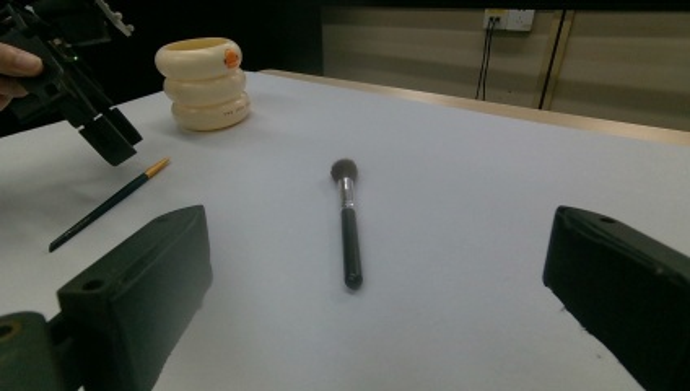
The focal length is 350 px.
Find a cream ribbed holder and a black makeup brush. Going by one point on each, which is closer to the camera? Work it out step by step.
Cream ribbed holder: at (197, 62), depth ≈ 40.1 cm
Black makeup brush: at (344, 170), depth ≈ 32.2 cm
Compare the depths: 32.2 < 40.1
Closer: black makeup brush
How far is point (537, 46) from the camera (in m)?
1.312
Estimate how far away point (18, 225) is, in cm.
30.5
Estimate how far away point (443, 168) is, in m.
0.343
